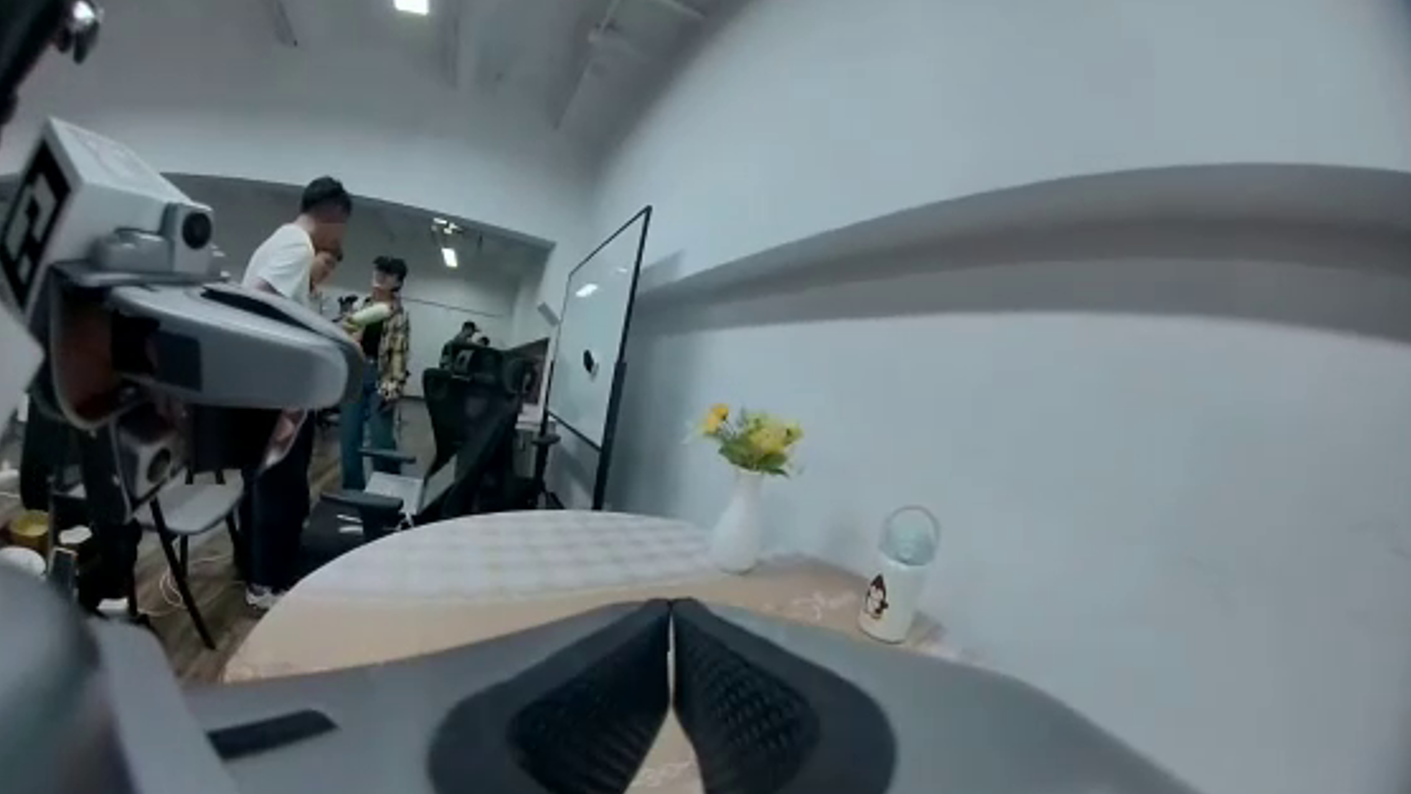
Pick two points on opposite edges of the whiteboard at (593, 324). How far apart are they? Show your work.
True size ≈ 93.6 cm
Edge pixels: (573, 433), (609, 239)
Size in the image = √((609 − 573)² + (433 − 239)²) = 197 px
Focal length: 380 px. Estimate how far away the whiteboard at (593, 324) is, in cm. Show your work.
Distance = focal length × true size ÷ size in the image = 380 × 93.6 ÷ 197 = 180.5 cm
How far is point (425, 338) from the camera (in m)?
4.92
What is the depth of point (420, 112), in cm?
237.1
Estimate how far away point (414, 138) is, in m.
2.40
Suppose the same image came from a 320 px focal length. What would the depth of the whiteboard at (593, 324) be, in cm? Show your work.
Distance = focal length × true size ÷ size in the image = 320 × 93.6 ÷ 197 = 152.0 cm
